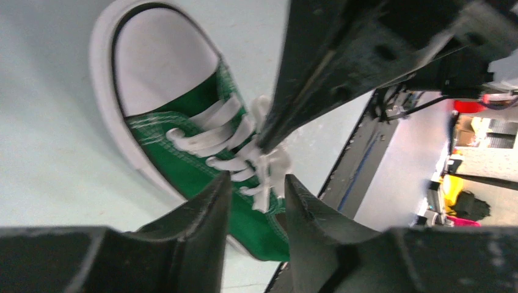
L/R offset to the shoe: 2 in left
